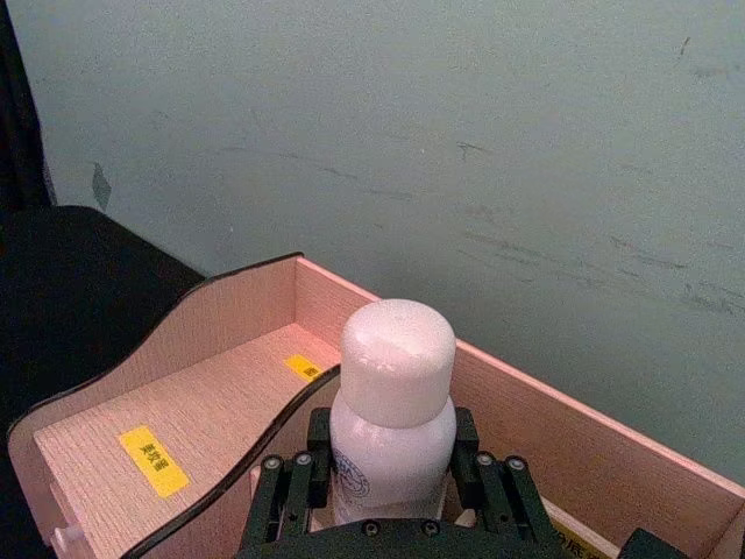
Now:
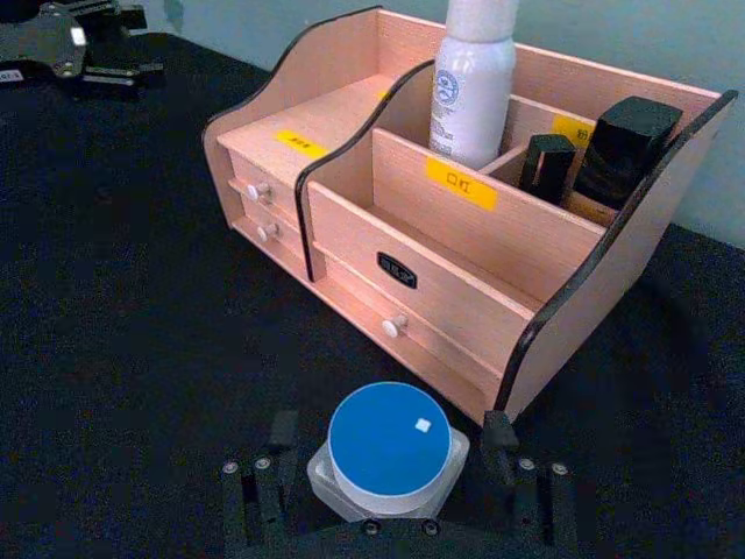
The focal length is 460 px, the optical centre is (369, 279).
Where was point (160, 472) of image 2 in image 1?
out of view
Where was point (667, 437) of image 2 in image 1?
out of view
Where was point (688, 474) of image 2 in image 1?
out of view
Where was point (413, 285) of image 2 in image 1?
out of view
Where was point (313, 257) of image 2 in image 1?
out of view
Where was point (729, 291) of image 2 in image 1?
out of view
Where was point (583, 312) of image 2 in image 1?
out of view
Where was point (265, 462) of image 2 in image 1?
on the gripper
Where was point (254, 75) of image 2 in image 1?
[170, 271]
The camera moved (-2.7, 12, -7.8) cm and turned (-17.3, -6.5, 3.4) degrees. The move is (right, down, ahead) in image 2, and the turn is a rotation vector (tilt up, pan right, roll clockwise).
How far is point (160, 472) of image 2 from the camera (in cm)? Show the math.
Match in image 1: out of view, so can't triangulate
Estimated depth ≈ 24.6 cm
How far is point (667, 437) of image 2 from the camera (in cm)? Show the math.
Match in image 1: out of view, so can't triangulate
Estimated depth ≈ 24.9 cm
